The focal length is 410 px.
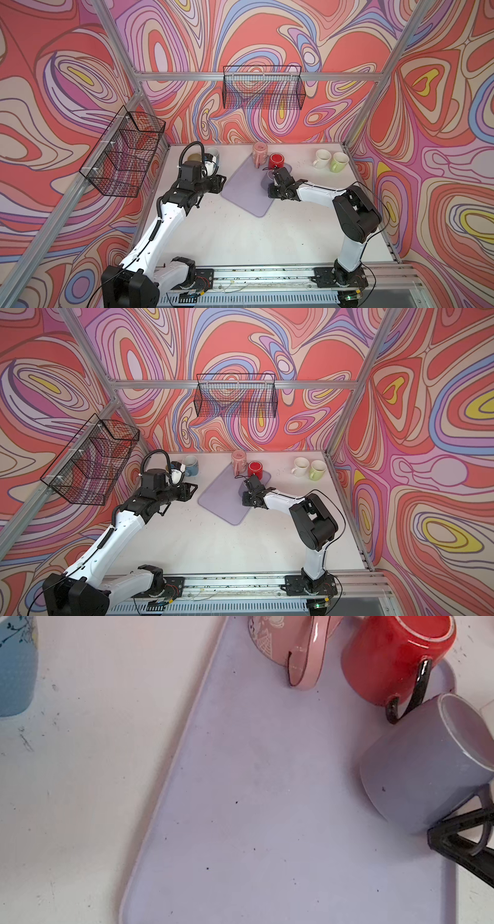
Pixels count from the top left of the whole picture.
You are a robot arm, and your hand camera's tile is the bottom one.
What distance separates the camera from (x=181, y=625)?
417 mm

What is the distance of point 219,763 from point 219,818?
48mm

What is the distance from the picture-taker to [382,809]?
350 mm

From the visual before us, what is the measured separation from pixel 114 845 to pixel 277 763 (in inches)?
6.01

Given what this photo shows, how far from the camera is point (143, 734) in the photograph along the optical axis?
14.07 inches

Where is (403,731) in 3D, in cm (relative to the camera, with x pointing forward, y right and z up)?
(32.9, 13.0, 3.0)

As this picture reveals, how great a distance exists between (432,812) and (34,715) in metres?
0.334

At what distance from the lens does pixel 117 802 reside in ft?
1.077

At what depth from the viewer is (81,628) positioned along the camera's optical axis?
38.8cm

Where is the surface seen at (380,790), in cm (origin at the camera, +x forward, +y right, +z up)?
(34.5, 11.7, -1.7)

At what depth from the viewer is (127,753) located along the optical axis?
34.7 cm

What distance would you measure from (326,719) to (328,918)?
7.12 inches

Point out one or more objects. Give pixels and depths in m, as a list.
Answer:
- red mug [397, 642]: 0.369 m
- lilac tray [256, 826]: 0.343 m

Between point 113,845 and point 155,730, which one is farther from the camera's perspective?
point 155,730

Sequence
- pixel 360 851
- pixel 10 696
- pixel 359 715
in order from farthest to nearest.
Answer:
pixel 359 715, pixel 360 851, pixel 10 696

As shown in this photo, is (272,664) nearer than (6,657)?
No

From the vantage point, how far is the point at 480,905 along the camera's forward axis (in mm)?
364

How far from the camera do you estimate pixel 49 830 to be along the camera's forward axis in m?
0.309
